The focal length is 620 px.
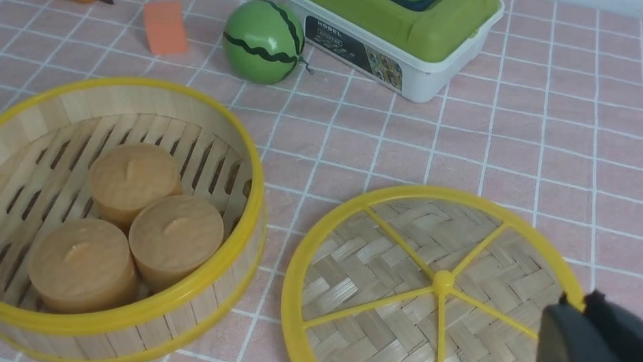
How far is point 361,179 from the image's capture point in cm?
54.8

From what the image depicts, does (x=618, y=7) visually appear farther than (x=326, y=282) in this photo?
Yes

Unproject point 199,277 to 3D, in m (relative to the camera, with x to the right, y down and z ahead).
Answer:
(-0.080, 0.063, 0.405)

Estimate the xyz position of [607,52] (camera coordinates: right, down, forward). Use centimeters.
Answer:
(31.0, -13.9, 67.2)

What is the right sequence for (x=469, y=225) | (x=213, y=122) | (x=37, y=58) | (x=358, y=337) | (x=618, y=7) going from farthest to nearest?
(x=618, y=7) > (x=37, y=58) > (x=213, y=122) > (x=469, y=225) > (x=358, y=337)

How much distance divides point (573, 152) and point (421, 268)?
226 millimetres

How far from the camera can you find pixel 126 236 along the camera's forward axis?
459 millimetres

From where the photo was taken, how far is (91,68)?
2.094 ft

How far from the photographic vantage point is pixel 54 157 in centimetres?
52.1

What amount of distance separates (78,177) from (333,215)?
208mm

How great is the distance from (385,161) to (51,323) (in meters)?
0.30

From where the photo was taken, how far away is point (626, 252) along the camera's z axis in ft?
1.65

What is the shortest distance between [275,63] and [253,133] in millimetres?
68

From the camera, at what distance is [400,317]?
426mm

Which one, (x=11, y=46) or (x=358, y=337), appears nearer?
(x=358, y=337)

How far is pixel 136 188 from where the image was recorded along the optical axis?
0.45 metres

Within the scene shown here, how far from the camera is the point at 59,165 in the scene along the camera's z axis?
1.690ft

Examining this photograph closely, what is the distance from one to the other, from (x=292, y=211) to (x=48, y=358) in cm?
21.2

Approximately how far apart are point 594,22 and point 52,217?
600 mm

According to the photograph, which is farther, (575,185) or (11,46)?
(11,46)

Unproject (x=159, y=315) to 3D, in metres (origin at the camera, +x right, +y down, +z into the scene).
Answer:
(-0.105, 0.087, 0.402)

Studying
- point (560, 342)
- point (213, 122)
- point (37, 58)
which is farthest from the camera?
point (37, 58)

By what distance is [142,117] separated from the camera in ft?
1.82
